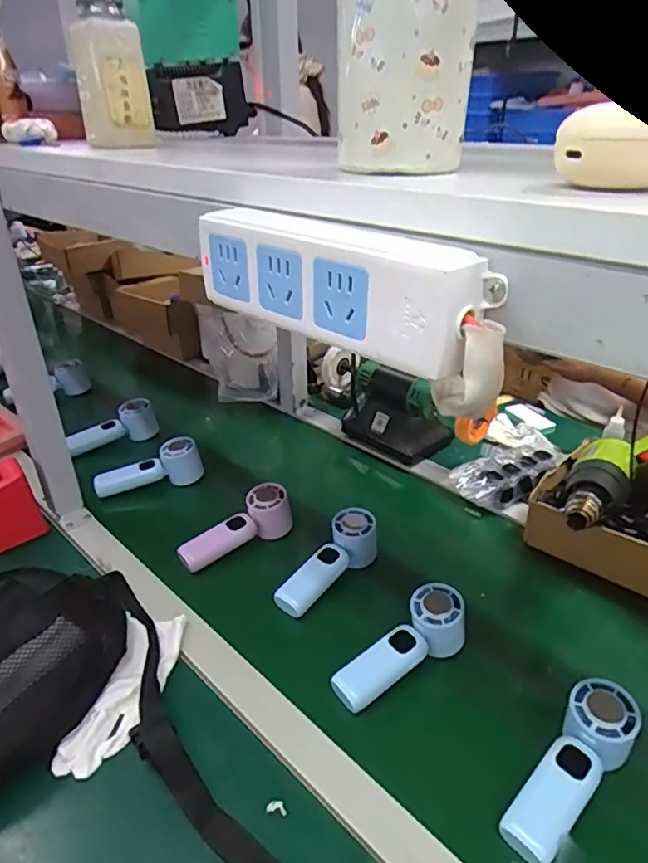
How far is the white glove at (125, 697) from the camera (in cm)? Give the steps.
Edges: (162, 622), (78, 780)
Physical size ≈ 17.6 cm
Size in pixels = √((162 − 78)² + (780 − 622)²) = 179 px
Focal length ≈ 560 px
Distance = focal length × physical size / size in pixels = 560 × 17.6 / 179 = 55.1 cm
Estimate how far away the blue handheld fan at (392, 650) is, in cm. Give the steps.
Edges: (461, 594), (349, 711)
Physical size ≈ 16.4 cm
Size in pixels = √((461 − 349)² + (711 − 594)²) = 162 px
Distance = focal length × physical size / size in pixels = 560 × 16.4 / 162 = 56.7 cm
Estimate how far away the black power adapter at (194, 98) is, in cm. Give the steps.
Edges: (152, 112), (256, 112)
Physical size ≈ 13.6 cm
Size in pixels = 256 − 152 = 104 px
Distance = focal length × physical size / size in pixels = 560 × 13.6 / 104 = 73.2 cm
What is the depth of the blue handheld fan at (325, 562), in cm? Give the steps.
Edges: (372, 513), (291, 617)
Physical size ≈ 15.9 cm
Size in pixels = √((372 − 291)² + (617 − 513)²) = 132 px
Distance = focal length × physical size / size in pixels = 560 × 15.9 / 132 = 67.5 cm
